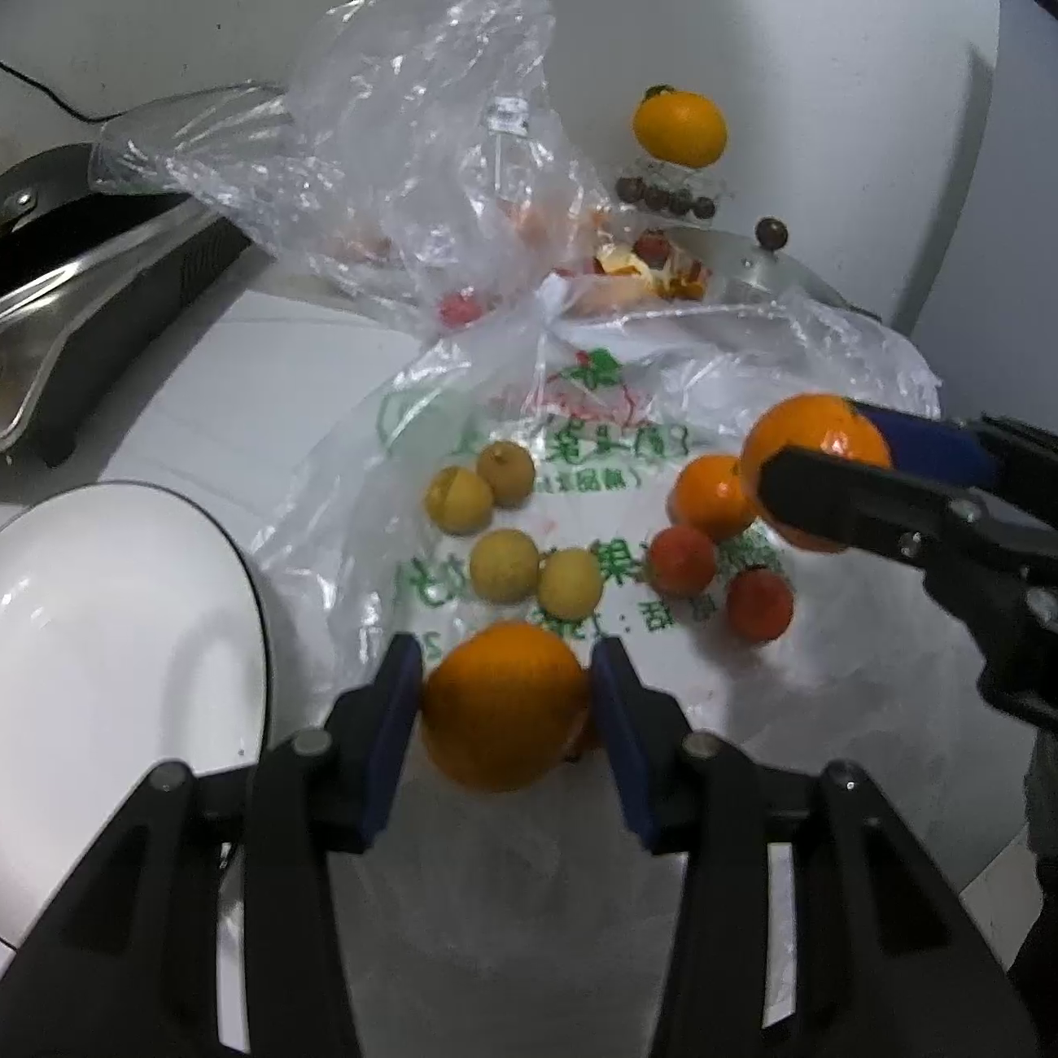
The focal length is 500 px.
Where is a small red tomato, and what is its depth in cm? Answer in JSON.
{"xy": [683, 560], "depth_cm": 17.8}
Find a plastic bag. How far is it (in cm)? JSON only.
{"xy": [511, 924], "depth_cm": 10.5}
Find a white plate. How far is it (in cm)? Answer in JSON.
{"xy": [95, 644], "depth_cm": 13.5}
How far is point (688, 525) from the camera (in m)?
0.203
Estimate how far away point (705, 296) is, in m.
0.331
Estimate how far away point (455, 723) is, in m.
0.105
